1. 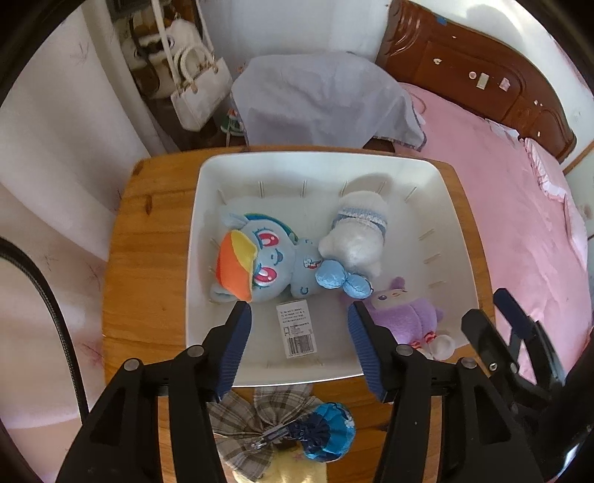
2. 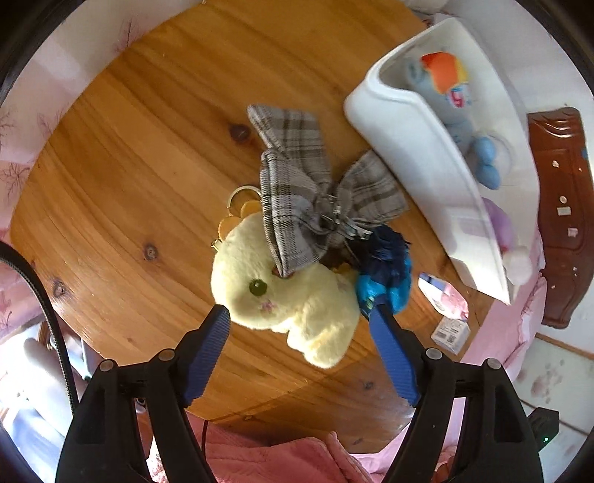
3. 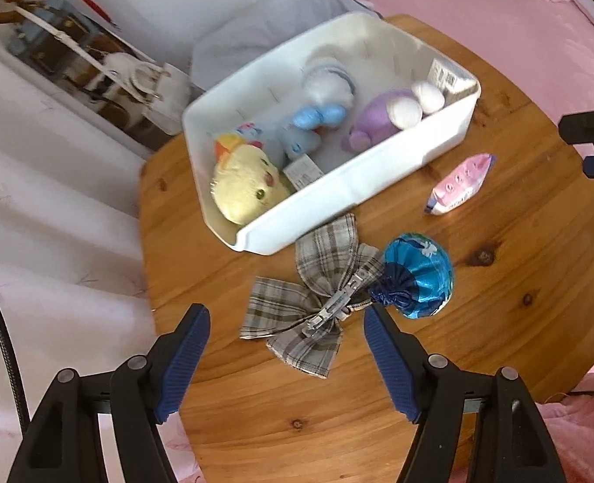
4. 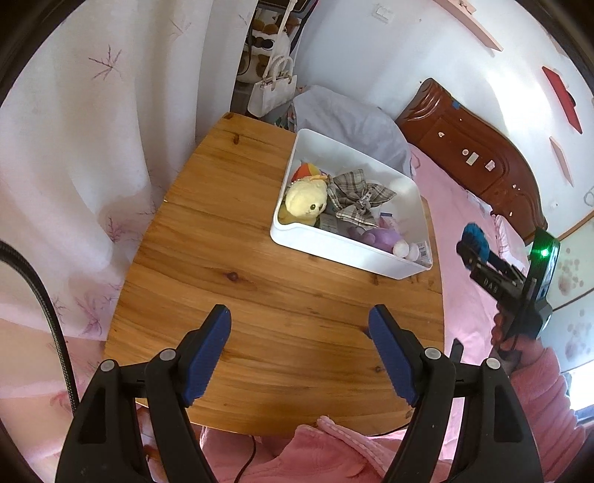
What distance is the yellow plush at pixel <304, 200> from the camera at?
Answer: 351 mm
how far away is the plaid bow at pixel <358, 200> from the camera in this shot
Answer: 410 mm
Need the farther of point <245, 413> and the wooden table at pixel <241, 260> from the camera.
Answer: the wooden table at pixel <241, 260>
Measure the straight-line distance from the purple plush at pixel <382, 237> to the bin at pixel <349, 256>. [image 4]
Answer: 81 mm
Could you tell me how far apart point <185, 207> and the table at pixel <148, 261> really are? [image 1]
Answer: 75 mm
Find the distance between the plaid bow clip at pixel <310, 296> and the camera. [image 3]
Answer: 263 mm
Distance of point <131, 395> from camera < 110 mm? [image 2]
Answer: yep
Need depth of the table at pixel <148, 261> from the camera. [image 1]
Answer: 204 mm
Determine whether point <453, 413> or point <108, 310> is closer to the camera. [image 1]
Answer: point <453, 413>
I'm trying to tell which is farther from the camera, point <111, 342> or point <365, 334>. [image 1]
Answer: point <111, 342>
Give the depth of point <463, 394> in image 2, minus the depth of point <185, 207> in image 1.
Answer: -182 mm
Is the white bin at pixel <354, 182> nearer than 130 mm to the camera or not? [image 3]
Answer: nope
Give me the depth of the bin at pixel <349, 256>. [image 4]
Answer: 379 mm
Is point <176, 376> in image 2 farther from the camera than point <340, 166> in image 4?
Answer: nope
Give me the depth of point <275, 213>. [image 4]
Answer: 342 mm
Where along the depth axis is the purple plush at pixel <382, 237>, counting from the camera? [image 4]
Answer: 403 mm
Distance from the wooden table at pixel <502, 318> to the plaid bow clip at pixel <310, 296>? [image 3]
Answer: 203 mm
